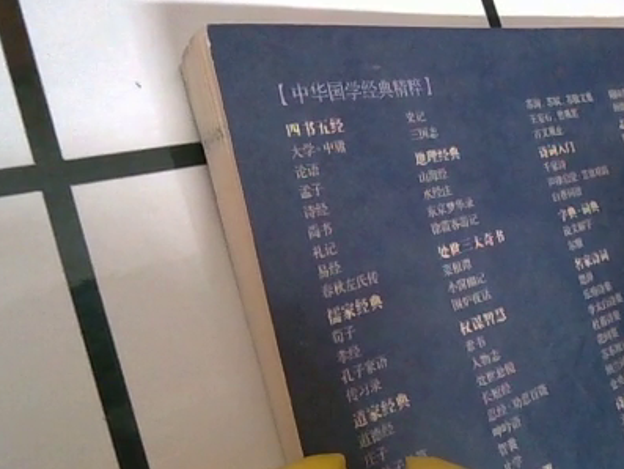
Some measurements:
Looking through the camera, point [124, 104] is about 101 millimeters away.
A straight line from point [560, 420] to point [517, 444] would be 12 millimeters long.
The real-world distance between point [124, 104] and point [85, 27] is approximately 13 millimeters.
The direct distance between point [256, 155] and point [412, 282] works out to 34 millimeters.
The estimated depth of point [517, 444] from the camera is 108 millimeters.
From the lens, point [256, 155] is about 97 millimeters away.
